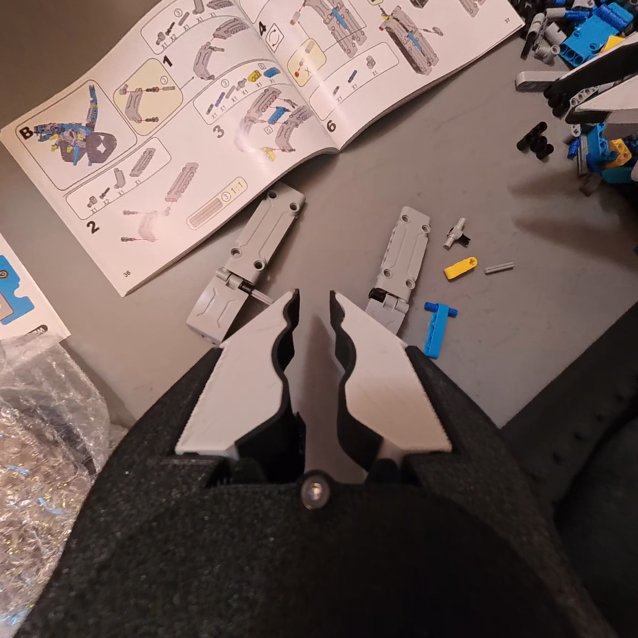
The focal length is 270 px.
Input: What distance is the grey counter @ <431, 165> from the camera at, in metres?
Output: 0.204 m.
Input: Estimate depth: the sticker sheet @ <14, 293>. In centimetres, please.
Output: 16.9 cm.
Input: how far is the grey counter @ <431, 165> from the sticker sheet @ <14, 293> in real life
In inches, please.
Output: 11.7 in.
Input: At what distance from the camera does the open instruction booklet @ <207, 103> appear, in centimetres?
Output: 16.9 cm.
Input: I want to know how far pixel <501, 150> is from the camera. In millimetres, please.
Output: 210 mm.
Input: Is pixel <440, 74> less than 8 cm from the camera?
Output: No.
